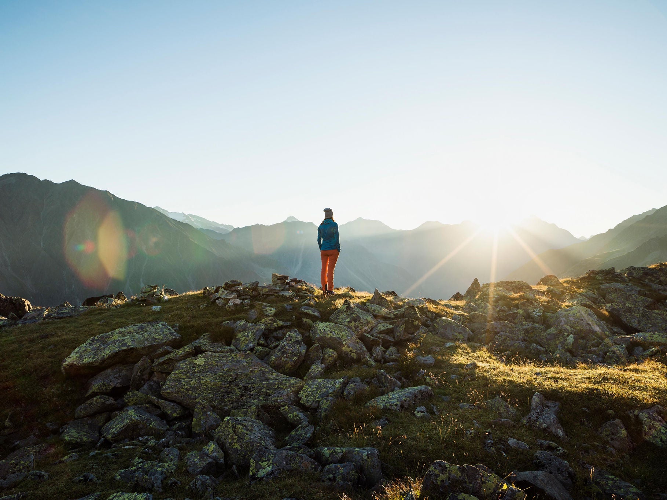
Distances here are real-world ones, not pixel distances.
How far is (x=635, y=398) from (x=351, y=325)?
34.7 feet

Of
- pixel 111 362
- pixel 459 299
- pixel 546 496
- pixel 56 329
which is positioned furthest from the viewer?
pixel 459 299

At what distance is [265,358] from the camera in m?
15.0

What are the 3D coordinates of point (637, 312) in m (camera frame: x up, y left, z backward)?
(-3.94, -18.68, -21.03)

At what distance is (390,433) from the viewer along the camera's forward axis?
9102 millimetres

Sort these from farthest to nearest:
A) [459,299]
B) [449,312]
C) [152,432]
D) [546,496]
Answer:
[459,299]
[449,312]
[152,432]
[546,496]

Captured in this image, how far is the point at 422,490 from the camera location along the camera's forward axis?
6589mm

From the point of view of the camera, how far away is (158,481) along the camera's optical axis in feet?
26.0

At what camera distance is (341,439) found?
9.30 meters

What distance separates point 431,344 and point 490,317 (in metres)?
7.44

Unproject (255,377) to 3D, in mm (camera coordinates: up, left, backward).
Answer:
(-5119, 3119, -13084)

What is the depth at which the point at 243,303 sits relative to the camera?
19486 millimetres

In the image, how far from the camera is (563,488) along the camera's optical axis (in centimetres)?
688

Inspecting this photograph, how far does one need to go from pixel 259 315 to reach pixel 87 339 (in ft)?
27.8

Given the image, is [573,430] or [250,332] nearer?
[573,430]

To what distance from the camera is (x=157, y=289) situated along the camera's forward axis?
2373cm

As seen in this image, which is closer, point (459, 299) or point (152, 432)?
point (152, 432)

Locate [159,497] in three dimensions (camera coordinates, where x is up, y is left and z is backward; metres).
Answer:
(-5.69, 3.98, -7.42)

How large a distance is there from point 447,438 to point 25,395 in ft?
51.0

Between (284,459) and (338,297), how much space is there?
1387cm

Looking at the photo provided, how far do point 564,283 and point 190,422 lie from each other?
3222cm

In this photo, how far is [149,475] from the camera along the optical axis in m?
8.13

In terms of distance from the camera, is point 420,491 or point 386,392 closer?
point 420,491
